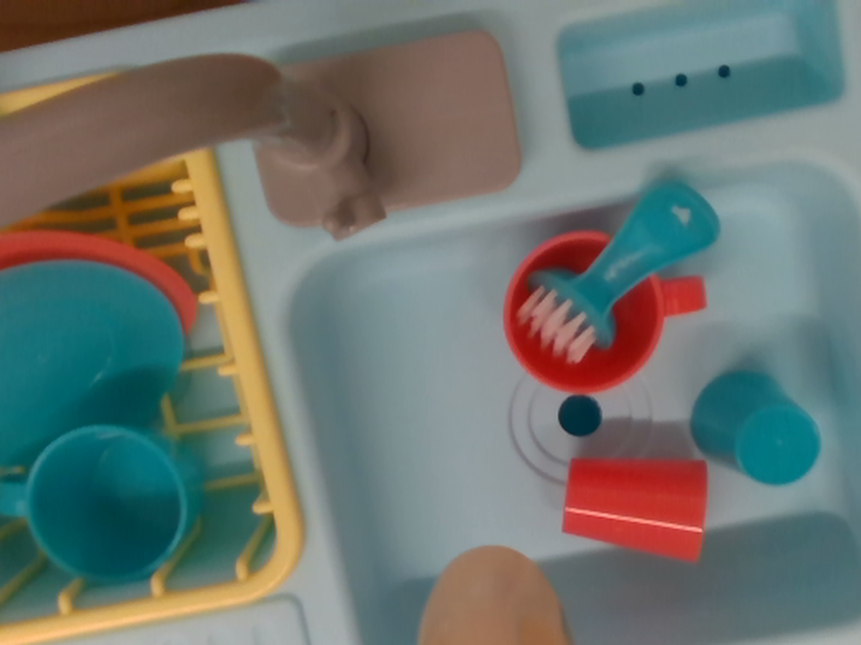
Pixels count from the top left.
gripper aperture needed for the teal mug @ (110, 497)?
A) 60 millimetres
B) 105 millimetres

A

Between the teal mug @ (110, 497) and the red cup @ (627, 503), what's the distance?
A) 437 millimetres
B) 206 millimetres

B

width check, the red cup @ (627, 503) vs 20 millimetres: is it wider
A) Yes
B) No

A

What depth would a depth sensor at the camera report for the red cup @ (627, 503)?
A) 138 millimetres
B) 688 millimetres
C) 403 millimetres
D) 236 millimetres

C

